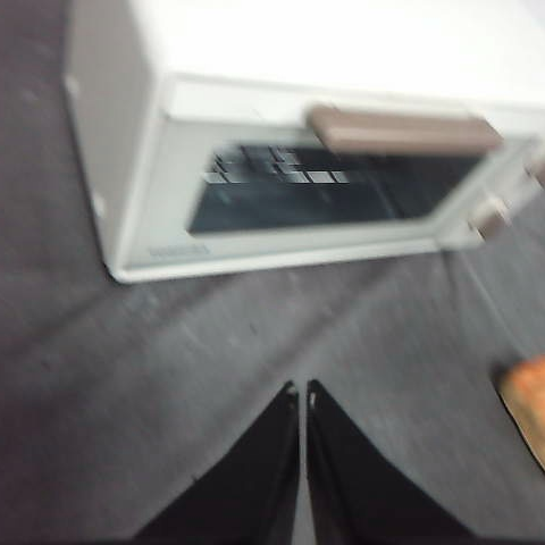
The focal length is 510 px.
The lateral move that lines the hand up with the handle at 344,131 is 2 cm right.
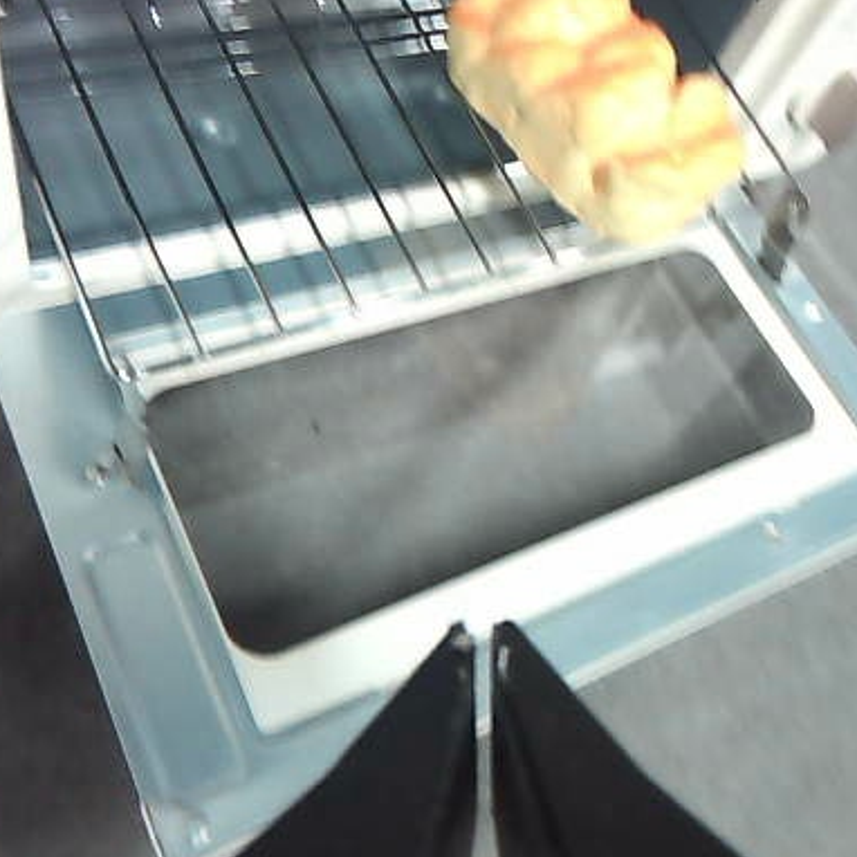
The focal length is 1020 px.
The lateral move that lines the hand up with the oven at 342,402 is 5 cm left.
